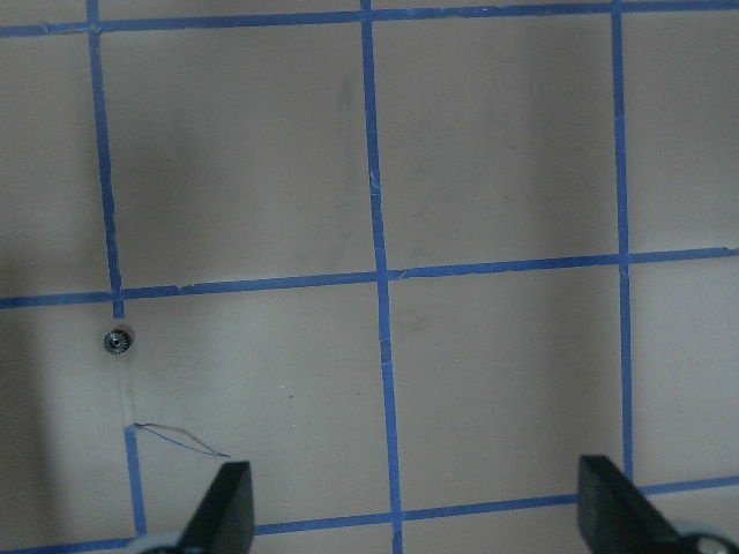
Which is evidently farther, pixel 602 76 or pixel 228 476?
pixel 602 76

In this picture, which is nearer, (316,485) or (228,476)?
(228,476)

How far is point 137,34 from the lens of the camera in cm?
47.7

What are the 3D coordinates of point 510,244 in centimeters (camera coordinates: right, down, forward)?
(13.4, -3.2, 51.7)

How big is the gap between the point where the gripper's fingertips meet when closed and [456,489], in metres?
0.41

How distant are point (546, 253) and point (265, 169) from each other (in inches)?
11.00

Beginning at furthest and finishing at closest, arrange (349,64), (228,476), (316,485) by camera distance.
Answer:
(316,485) → (349,64) → (228,476)

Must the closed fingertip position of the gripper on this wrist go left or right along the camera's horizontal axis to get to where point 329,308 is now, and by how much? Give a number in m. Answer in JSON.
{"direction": "left", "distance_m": 0.052}

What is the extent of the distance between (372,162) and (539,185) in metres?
0.16

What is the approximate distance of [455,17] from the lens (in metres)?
0.49

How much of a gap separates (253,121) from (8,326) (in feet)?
0.96

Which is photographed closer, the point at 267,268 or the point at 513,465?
the point at 267,268

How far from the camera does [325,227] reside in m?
0.50

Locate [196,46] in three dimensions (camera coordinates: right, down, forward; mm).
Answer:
(-157, -207, 481)

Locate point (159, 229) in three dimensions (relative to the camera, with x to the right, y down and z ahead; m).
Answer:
(-0.194, -0.044, 0.493)

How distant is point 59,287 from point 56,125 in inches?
5.77

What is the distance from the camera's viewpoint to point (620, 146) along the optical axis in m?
0.52

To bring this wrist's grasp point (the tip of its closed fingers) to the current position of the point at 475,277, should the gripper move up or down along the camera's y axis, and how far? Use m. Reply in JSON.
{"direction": "up", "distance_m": 0.057}

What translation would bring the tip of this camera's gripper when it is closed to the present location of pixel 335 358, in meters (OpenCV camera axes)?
(-0.047, 0.020, 0.354)

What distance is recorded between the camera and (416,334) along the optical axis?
0.52m

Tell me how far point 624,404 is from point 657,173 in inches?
9.07

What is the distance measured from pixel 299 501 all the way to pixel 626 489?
454 millimetres

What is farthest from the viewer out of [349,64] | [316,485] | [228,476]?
[316,485]

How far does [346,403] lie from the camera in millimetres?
519

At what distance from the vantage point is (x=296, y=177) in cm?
49.7

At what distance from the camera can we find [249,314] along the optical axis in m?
0.51

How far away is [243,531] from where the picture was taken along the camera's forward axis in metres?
0.14
